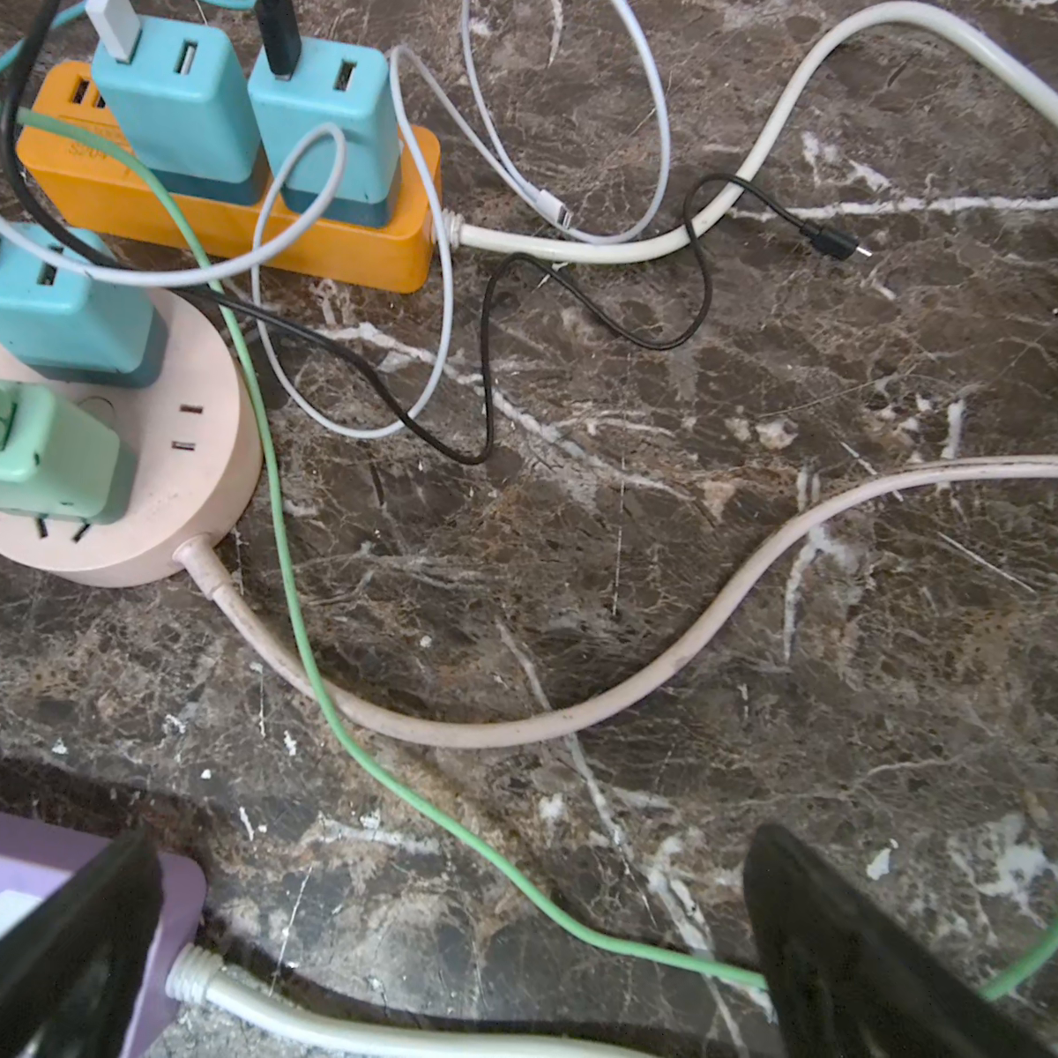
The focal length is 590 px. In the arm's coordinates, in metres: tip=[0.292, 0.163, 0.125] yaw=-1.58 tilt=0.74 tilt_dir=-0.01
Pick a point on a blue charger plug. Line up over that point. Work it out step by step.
Blue charger plug: pixel (80, 328)
Spot straight below the gripper: (448, 774)
Offset right in the image ~ -0.103 m
Offset up in the image ~ 0.119 m
Image right, in the arm's axes = (cos(yaw), sin(yaw)) = (cos(-1.58), sin(-1.58)) = (-0.009, -1.000)
Image up, in the arm's axes = (-sin(yaw), cos(yaw)) = (1.000, -0.009)
Move = offset right * image right + offset up * image up = -0.103 * (-0.009, -1.000) + 0.119 * (1.000, -0.009) = (0.120, 0.102) m
Goal = tip + move = (0.292, 0.163) + (0.120, 0.102) = (0.412, 0.265) m
Distance to move = sqrt(0.120**2 + 0.102**2) = 0.157 m
Lined up to begin with (within 0.02 m)? 0.157 >= 0.02, so no
